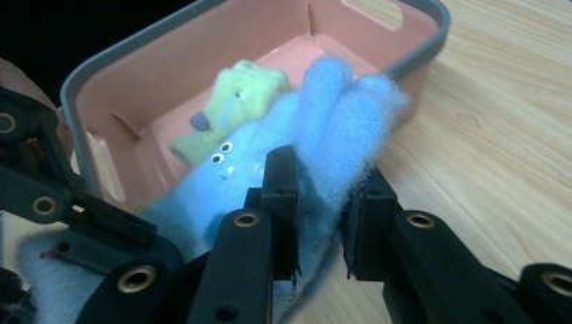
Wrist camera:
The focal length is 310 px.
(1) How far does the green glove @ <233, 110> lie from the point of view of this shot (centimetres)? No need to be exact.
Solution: 26 centimetres
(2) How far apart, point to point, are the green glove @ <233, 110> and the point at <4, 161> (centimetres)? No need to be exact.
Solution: 19 centimetres
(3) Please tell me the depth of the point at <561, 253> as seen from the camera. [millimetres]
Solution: 197 millimetres
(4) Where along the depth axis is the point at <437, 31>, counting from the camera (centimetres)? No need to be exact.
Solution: 22 centimetres
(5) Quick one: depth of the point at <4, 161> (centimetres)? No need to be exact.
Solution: 8 centimetres
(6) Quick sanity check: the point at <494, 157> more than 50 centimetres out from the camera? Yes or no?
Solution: no
